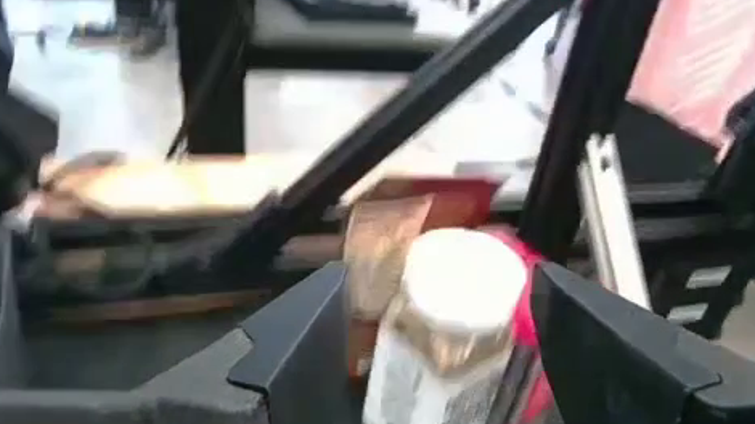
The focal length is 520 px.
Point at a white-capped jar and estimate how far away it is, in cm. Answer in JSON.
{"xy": [442, 350], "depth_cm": 19.2}
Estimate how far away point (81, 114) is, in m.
2.16
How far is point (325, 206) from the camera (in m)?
0.31
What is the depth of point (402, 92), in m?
0.30
